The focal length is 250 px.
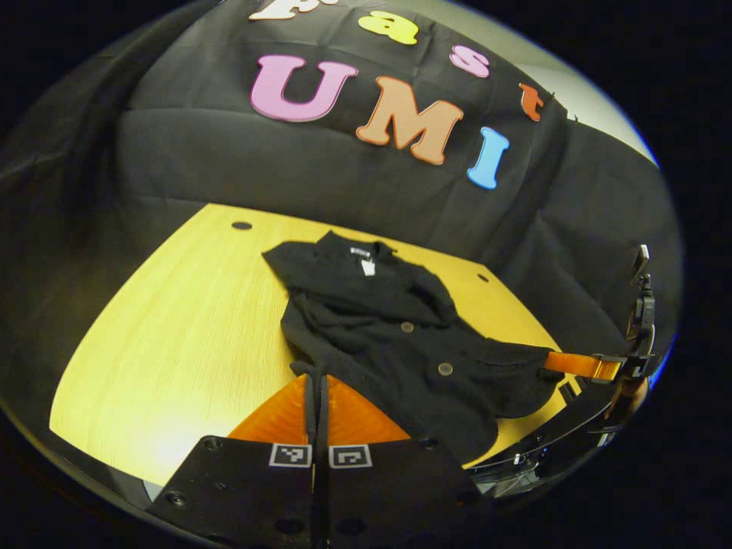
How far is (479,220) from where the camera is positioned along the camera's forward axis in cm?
90.5

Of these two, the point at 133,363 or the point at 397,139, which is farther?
the point at 397,139

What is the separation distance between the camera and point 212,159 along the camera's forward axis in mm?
522

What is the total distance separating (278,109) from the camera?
0.498 meters

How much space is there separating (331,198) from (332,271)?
40.3 cm

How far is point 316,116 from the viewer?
1.782 ft

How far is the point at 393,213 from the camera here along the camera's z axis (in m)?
0.802

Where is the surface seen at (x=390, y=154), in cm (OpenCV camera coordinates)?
(9.5, -42.4, 67.3)

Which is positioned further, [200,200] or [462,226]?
[462,226]

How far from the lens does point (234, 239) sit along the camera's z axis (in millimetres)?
446

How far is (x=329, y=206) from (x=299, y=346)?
0.595m

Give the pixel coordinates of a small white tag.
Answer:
[368, 267]

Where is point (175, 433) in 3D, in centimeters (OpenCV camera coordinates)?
(-14.9, 15.6, 11.0)

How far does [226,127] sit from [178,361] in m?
0.683

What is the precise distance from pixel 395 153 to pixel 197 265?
66.2cm

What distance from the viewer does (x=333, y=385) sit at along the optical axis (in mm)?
125

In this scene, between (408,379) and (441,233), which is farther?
(441,233)

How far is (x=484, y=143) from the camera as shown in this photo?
2.317 ft
